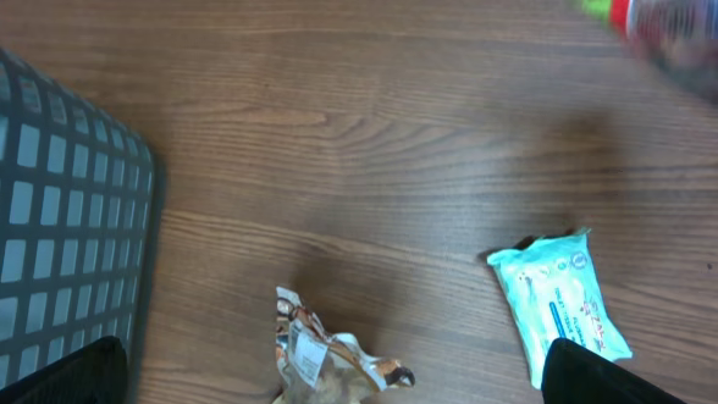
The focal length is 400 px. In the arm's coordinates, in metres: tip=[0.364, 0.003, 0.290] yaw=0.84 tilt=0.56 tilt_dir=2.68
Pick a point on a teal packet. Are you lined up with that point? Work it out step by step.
Teal packet: pixel (545, 274)
Going straight down, the gripper lands at: (377, 281)
Error right in the image ≈ 0.139 m
Error up in the image ≈ 0.011 m
Image right, in the arm's axes = (cos(yaw), sin(yaw)) = (cos(0.84), sin(0.84)) = (0.667, 0.745)
Image up, in the arm's axes = (-sin(yaw), cos(yaw)) = (-0.745, 0.667)
Move = error right · image right + error up · image up = 0.139 · (0.667, 0.745) + 0.011 · (-0.745, 0.667) = (0.085, 0.111) m
New position = tip + move = (0.364, 0.003) + (0.085, 0.111) = (0.449, 0.114) m
Length of the move = √(0.085² + 0.111²) = 0.140 m
Lined up (within 0.02 m)? 0.140 ≥ 0.02, so no
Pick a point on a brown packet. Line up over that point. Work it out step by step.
Brown packet: pixel (333, 376)
Going straight down, the gripper lands at: (377, 281)
Error right in the image ≈ -0.031 m
Error up in the image ≈ -0.069 m
Image right, in the arm's axes = (cos(yaw), sin(yaw)) = (cos(0.84), sin(0.84)) = (0.667, 0.745)
Image up, in the arm's axes = (-sin(yaw), cos(yaw)) = (-0.745, 0.667)
Move = error right · image right + error up · image up = -0.031 · (0.667, 0.745) + (-0.069) · (-0.745, 0.667) = (0.031, -0.069) m
New position = tip + move = (0.364, 0.003) + (0.031, -0.069) = (0.395, -0.066) m
Length of the move = √(0.031² + (-0.069)²) = 0.076 m
Lined up to begin with (within 0.02 m)? 0.076 ≥ 0.02, so no
